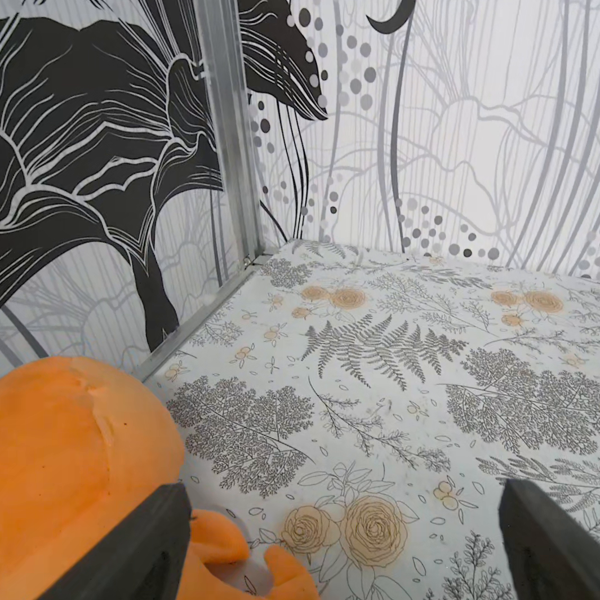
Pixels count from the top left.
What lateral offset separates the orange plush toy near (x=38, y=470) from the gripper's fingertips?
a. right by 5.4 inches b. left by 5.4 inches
b. left by 5.4 inches
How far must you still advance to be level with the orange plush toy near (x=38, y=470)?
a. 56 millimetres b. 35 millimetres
a. 56 millimetres
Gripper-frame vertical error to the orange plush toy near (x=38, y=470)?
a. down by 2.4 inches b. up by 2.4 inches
a. down by 2.4 inches
